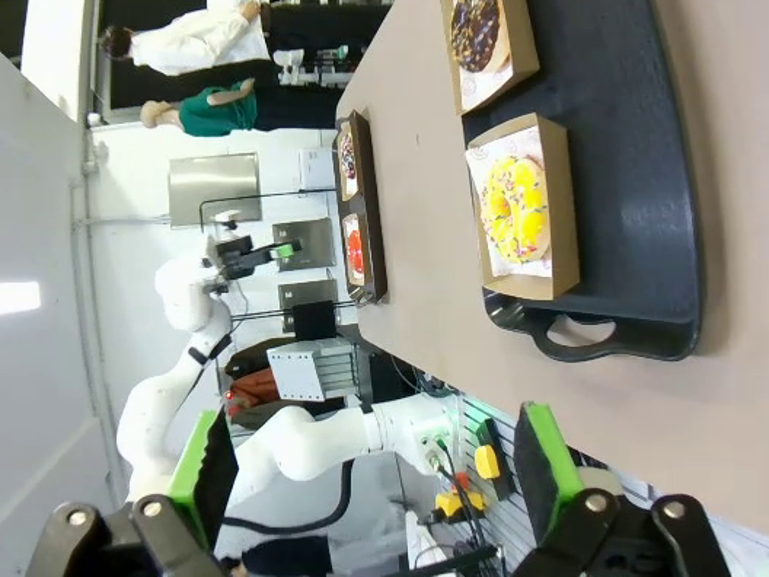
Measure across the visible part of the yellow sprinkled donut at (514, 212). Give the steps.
Physical size ≈ 8.9 cm
Opposite edges: (510, 157), (518, 262)
Size in pixels = √((518 - 510)² + (262 - 157)²) = 105 px
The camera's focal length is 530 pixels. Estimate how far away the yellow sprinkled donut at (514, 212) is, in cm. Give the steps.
Depth = focal length · physical size / size in pixels = 530 · 8.9 / 105 = 44.9 cm
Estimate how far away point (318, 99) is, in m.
2.93
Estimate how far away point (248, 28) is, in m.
2.18
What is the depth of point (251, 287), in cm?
438.2
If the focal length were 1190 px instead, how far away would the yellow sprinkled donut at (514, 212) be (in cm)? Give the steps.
Depth = focal length · physical size / size in pixels = 1190 · 8.9 / 105 = 100.9 cm
